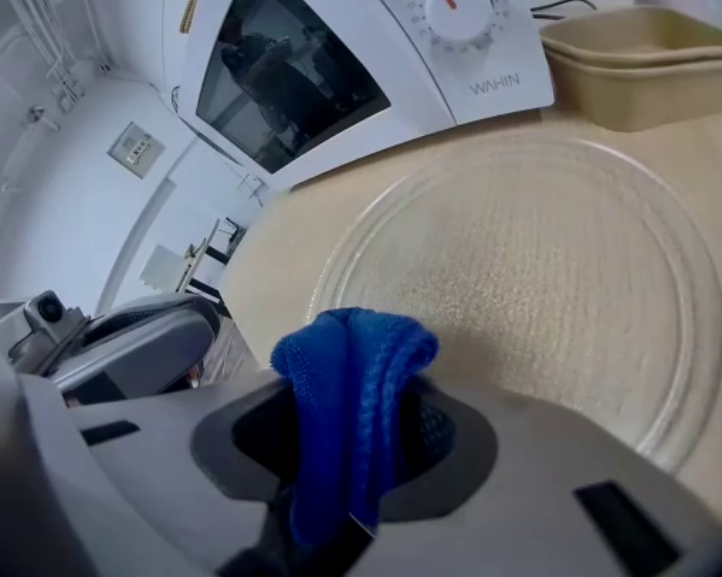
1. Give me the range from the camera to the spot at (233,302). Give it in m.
0.327
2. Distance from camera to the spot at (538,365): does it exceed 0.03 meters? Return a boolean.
true
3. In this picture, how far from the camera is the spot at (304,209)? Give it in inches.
11.8
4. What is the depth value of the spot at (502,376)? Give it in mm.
85
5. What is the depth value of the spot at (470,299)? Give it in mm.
108
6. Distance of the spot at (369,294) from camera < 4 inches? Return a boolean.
false
